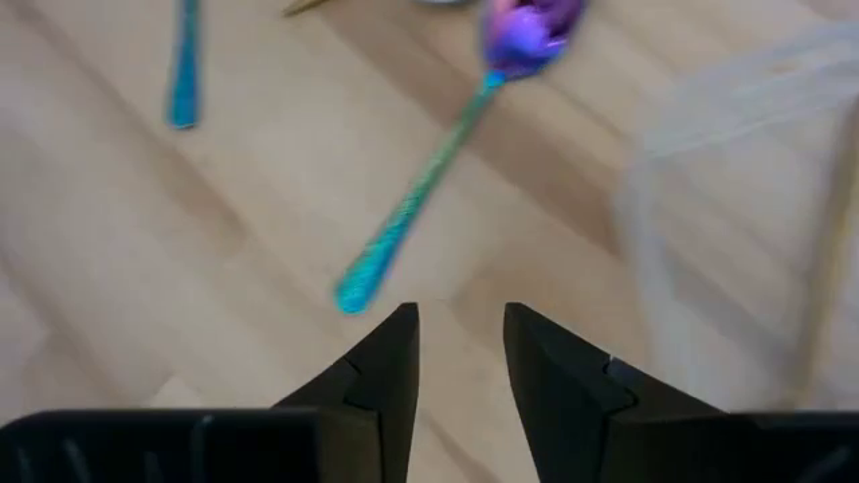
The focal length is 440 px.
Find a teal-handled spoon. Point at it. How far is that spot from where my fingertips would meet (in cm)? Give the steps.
Where the fingertips would meet: at (469, 317), depth ≈ 10.9 cm
Teal-handled spoon: at (363, 279), depth ≈ 22.9 cm
Forward = object depth - fingertip depth = 22.9 - 10.9 = 12.0 cm
Right of the fingertips ≈ -4.4 cm
Down from the fingertips ≈ 0.0 cm
Total distance = √(forward² + right² + down²) = √(12.0² + (-4.4)² + 0.0²) = 12.8 cm
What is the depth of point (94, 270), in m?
0.264
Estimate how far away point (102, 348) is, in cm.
26.2
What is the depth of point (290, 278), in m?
0.238
